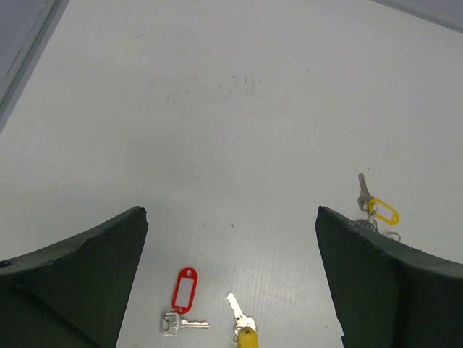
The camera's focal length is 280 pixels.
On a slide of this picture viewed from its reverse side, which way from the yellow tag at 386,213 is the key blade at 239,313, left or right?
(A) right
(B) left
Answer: A
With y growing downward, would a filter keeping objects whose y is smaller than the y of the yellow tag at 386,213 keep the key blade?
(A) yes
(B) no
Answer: B
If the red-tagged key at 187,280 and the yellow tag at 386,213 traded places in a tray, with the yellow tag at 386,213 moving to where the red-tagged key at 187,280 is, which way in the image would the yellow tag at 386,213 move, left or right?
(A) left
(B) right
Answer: A
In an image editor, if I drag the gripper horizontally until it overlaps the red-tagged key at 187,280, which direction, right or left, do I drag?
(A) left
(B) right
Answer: A
